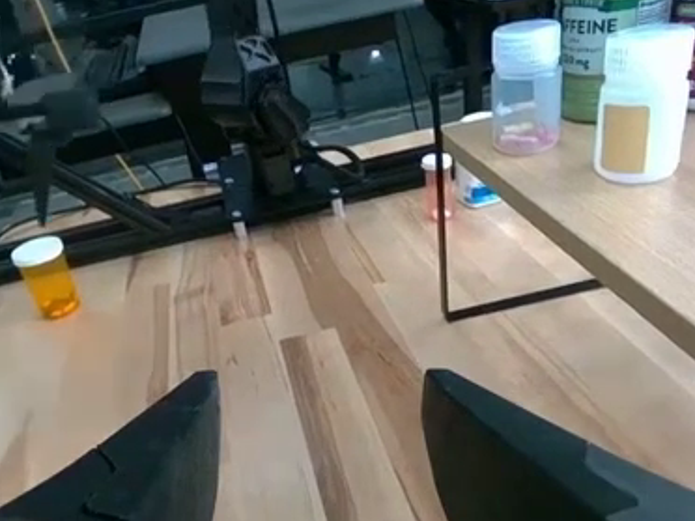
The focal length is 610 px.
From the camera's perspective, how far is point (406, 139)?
0.816 metres

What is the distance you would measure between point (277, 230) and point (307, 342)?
0.214 meters

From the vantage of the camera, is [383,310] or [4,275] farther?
[4,275]

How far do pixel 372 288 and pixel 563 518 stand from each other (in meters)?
0.460

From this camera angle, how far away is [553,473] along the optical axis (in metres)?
0.069

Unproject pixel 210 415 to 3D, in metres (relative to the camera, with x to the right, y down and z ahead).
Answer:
(-0.020, 0.023, 0.088)

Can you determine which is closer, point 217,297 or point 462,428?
point 462,428

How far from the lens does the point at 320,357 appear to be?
0.449m

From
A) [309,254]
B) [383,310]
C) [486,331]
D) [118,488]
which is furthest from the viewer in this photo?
[309,254]

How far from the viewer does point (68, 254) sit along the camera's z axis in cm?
63.2

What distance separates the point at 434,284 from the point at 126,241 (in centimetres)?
34.3

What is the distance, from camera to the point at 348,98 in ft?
11.000

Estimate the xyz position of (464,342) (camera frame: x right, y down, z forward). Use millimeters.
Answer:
(82, 60, 446)

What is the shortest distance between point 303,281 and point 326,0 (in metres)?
0.832

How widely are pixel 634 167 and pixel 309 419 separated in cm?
23.4

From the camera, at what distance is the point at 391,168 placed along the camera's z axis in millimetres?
726

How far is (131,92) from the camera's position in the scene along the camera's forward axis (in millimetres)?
1085

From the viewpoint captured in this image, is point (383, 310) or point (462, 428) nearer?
point (462, 428)

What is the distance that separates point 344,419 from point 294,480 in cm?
5.6

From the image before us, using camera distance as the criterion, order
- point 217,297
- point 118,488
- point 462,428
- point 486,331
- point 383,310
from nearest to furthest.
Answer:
point 118,488 < point 462,428 < point 486,331 < point 383,310 < point 217,297

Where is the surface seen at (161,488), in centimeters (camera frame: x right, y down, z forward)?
(-2.1, 2.5, 6.4)

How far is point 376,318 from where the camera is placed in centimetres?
48.5

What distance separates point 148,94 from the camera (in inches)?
42.50
